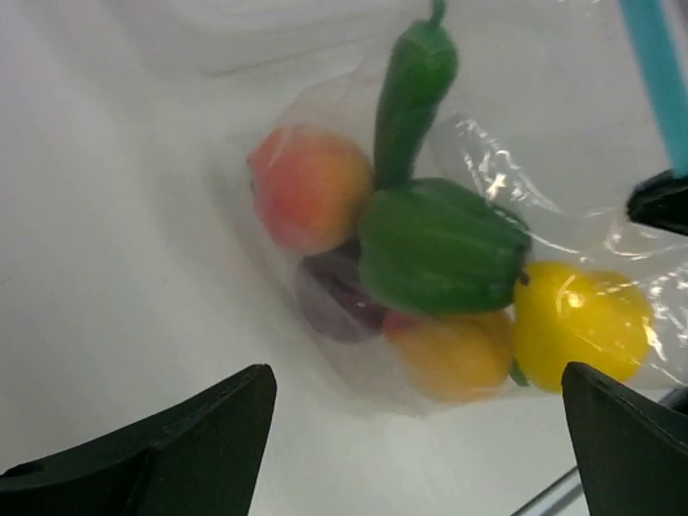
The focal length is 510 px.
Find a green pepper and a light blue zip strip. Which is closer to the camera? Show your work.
Green pepper: at (423, 70), depth: about 23.8 cm
Light blue zip strip: at (653, 42), depth: about 18.1 cm
Depths: 18.1 < 23.8
Closer to the camera: light blue zip strip
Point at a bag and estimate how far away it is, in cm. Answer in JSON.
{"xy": [456, 252], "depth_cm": 25.9}
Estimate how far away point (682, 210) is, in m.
0.214
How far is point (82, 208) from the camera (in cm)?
32.5
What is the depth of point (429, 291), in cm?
26.9
